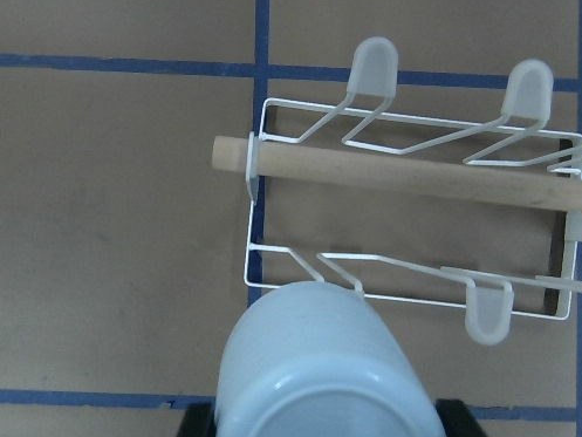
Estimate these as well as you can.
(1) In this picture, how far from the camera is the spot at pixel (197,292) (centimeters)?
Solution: That's 38.5cm.
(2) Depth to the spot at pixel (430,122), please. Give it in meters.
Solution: Looks like 0.392m.
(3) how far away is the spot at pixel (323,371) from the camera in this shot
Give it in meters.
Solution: About 0.128m from the camera.
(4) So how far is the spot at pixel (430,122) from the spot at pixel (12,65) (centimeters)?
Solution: Around 30.0cm, point to point.
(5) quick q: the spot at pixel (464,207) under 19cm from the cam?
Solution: No.
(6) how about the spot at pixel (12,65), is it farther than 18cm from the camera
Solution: Yes.
